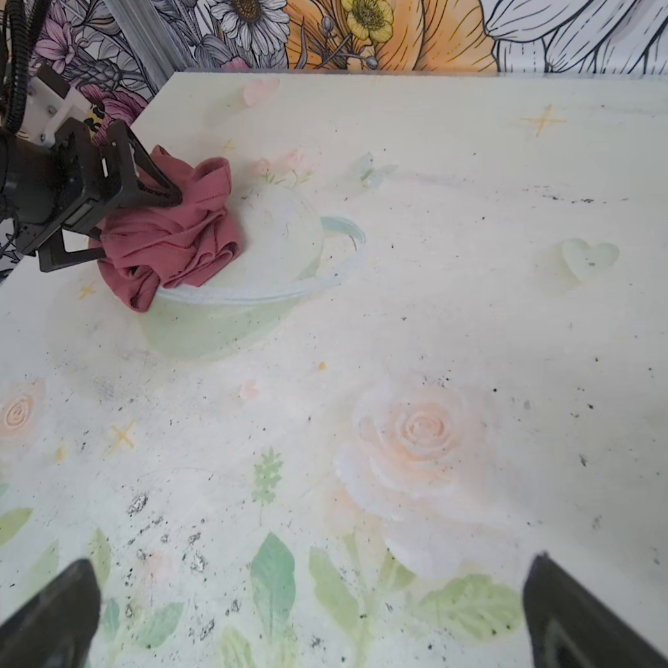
- Check the distance from my fingertips to the thin dusty rose-red fabric cloth at column 166, row 246.
- Looks like 35 cm.
